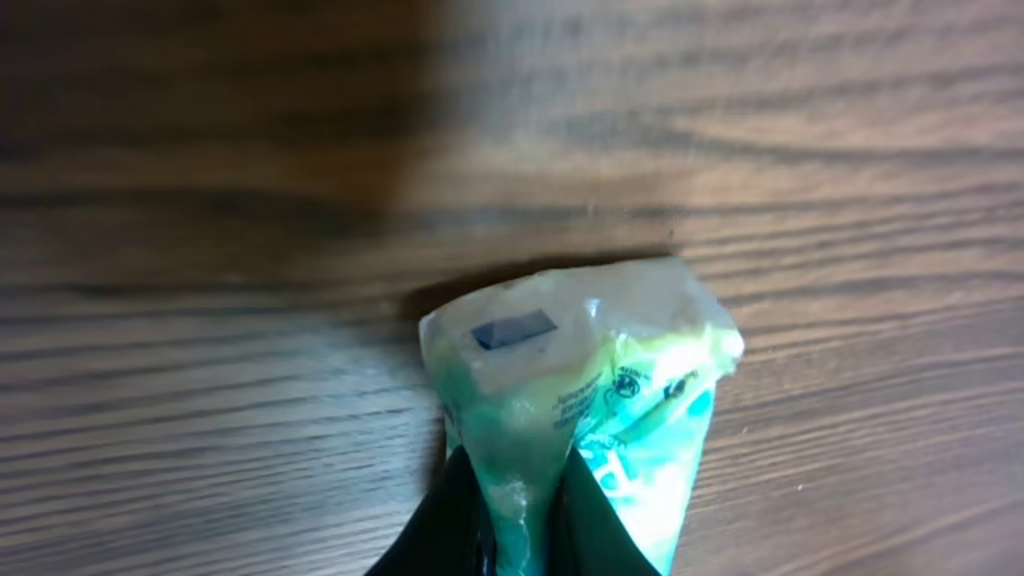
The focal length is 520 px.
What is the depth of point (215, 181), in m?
0.071
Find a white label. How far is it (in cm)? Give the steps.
Position in the image: (516, 332)
Edge pixels: (475, 339), (550, 320)
Size in the image = √((550 − 475)² + (339 − 320)²) = 77 px
Real size ≈ 1.2 cm
Distance = focal length × real size / size in the image = 520 × 1.2 / 77 = 8.1 cm
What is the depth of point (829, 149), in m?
0.095
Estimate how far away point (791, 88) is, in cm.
8.7
